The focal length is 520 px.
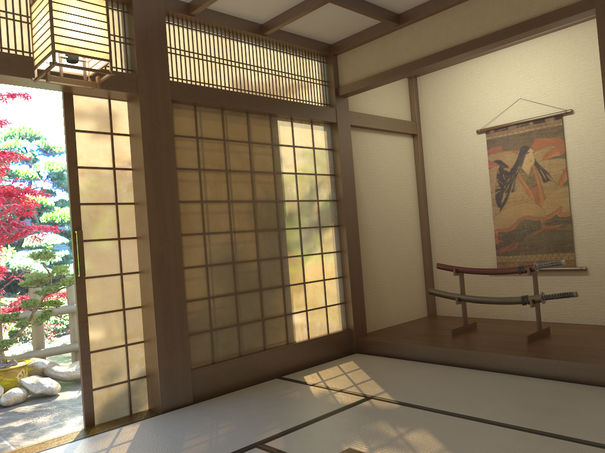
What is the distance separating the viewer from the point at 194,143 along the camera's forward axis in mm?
4060

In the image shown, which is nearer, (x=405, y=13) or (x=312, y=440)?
(x=312, y=440)

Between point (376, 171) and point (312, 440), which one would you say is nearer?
point (312, 440)

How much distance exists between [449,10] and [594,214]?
2.27 meters

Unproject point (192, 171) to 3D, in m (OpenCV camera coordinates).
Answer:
(-0.85, -0.42, 4.03)

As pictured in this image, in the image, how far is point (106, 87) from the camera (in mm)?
3511

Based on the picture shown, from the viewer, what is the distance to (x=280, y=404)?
11.7 ft

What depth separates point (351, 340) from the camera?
505 centimetres

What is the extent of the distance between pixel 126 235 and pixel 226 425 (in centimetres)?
149

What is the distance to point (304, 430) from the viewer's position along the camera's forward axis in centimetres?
306

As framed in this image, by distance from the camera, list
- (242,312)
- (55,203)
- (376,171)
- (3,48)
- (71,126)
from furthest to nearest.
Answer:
(55,203)
(376,171)
(242,312)
(71,126)
(3,48)

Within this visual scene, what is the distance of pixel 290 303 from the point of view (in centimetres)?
461

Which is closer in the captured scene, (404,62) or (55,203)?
(404,62)

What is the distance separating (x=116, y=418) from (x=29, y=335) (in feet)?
20.6

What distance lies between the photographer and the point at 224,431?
3.15m

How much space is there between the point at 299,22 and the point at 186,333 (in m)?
2.76

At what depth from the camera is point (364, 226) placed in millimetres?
5357

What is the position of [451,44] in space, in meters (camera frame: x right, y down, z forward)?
(1.21, -1.47, 4.24)

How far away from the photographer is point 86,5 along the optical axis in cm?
198

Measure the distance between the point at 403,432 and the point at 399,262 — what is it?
2.93 m

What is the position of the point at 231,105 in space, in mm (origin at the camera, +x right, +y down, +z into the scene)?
(-569, -978, 4222)

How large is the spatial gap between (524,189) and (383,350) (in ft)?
7.02

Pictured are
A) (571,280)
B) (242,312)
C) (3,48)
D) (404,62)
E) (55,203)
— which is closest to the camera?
(3,48)
